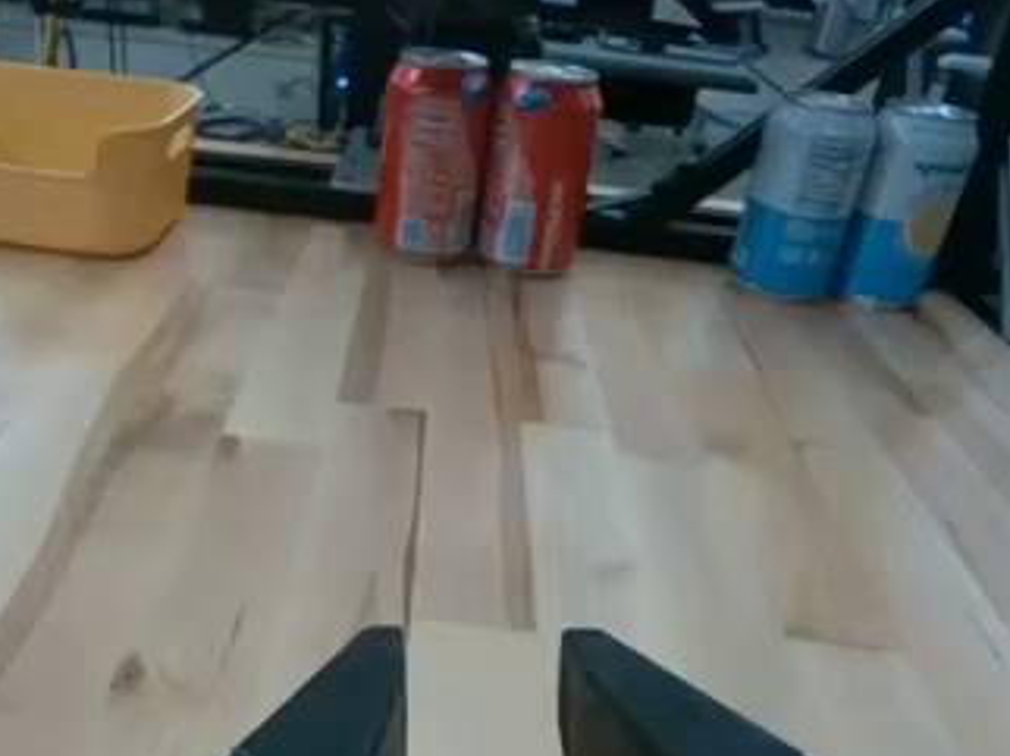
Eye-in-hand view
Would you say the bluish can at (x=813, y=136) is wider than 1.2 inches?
yep
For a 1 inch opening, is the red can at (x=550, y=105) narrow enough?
nope
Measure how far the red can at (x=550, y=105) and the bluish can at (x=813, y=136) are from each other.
approximately 6.5 inches
